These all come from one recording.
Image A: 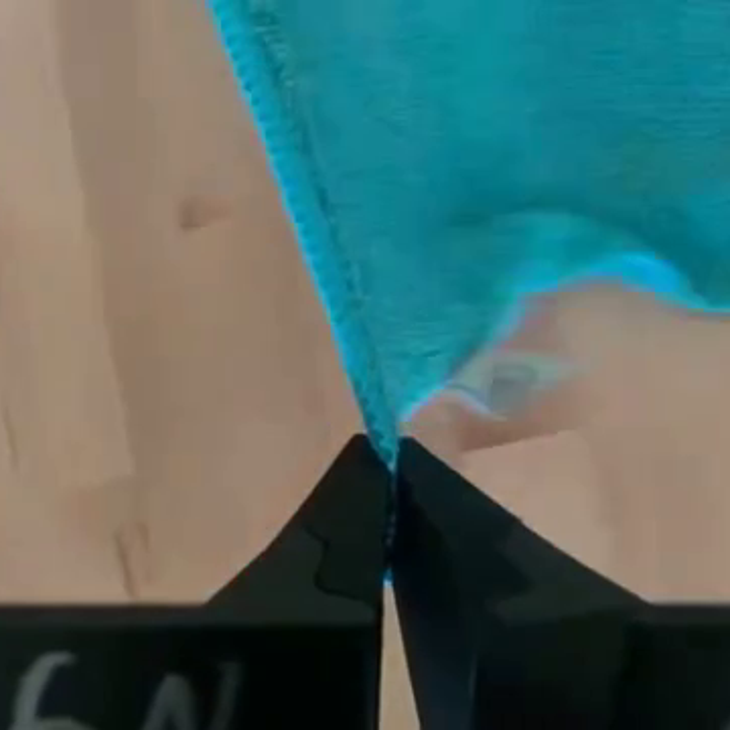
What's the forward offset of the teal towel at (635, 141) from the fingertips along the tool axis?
The teal towel at (635, 141) is 12.6 centimeters ahead.

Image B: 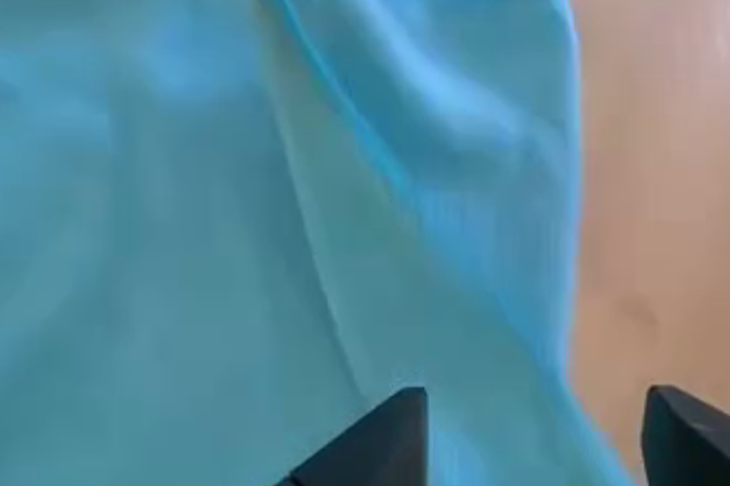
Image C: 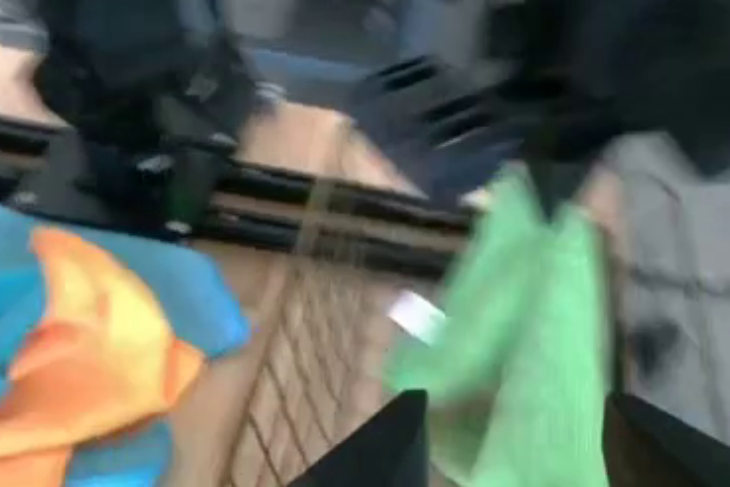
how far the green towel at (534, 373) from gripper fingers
Around 19.3 centimeters to the green towel at (534, 373).

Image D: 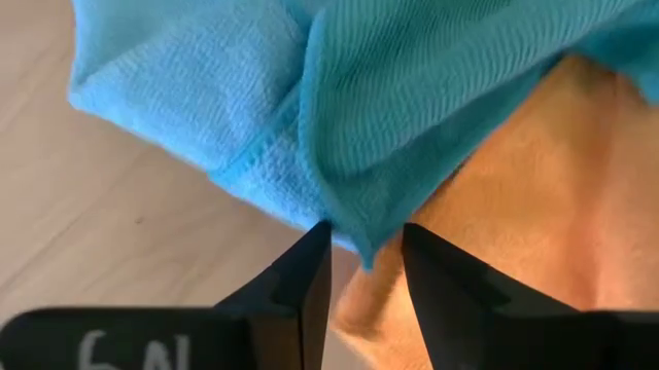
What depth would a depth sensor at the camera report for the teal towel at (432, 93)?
Around 9.4 centimeters.

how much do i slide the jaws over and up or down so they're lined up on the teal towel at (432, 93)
1.9 centimeters to the right and 4.6 centimeters up, roughly.

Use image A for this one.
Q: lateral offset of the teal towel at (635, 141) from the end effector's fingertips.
Maybe 8.9 centimeters to the right.

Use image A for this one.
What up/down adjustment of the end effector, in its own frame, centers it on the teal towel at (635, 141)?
Move 4.8 centimeters up.

